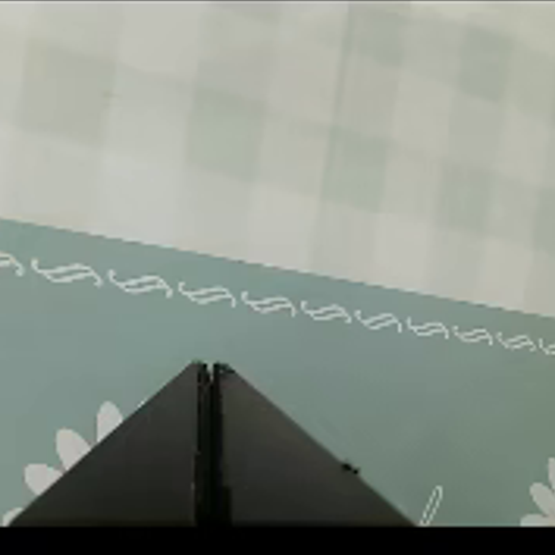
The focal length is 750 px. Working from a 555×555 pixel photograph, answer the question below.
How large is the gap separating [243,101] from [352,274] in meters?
0.107

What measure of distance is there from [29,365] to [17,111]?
0.108 metres

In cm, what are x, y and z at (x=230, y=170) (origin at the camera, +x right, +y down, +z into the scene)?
(-2.3, -5.1, 36.1)

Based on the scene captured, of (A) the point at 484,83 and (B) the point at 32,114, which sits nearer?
(B) the point at 32,114

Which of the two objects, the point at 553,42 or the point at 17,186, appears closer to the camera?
the point at 17,186

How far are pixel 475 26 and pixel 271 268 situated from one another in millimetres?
190

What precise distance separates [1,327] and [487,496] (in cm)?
30.1

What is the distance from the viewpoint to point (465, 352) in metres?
0.443

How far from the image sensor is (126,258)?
0.336m

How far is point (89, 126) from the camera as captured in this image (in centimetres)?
32.6

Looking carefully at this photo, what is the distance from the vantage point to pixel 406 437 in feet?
1.386

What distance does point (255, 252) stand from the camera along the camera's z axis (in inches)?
14.57

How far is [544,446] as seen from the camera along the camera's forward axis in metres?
0.479

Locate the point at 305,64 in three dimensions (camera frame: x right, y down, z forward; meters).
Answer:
(0.014, -0.107, 0.381)

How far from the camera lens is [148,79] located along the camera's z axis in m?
0.339

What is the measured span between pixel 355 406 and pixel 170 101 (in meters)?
0.185

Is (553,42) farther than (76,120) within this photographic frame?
Yes

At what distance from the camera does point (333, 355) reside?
0.396m

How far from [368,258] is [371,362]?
56mm

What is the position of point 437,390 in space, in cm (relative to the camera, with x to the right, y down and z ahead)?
(9.0, 6.4, 43.3)

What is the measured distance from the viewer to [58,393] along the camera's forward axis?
1.055 feet
